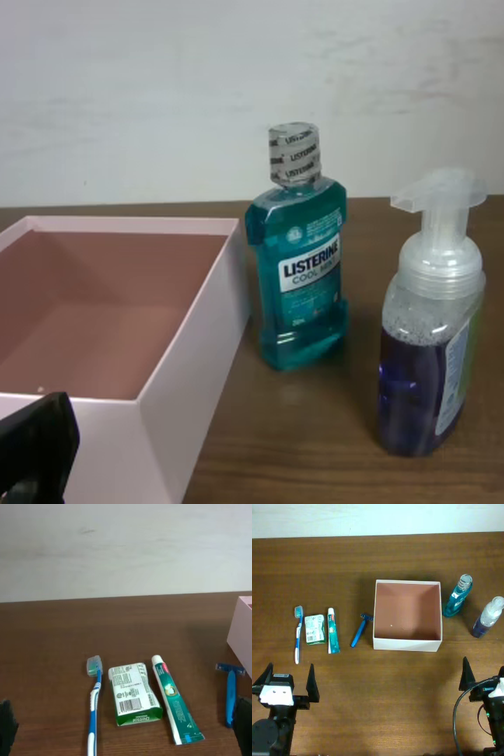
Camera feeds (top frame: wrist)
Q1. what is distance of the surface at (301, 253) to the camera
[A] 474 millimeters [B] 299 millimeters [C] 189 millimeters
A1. B

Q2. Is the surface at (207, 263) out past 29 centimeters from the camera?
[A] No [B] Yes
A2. B

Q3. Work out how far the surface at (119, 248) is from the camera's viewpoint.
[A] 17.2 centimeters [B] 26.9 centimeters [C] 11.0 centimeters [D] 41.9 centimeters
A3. D

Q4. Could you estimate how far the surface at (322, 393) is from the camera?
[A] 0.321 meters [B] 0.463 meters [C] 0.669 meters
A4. A

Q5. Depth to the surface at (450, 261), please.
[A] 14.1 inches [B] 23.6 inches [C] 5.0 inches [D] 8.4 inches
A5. D

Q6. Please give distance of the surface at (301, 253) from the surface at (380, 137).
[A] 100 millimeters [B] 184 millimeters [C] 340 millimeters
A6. C

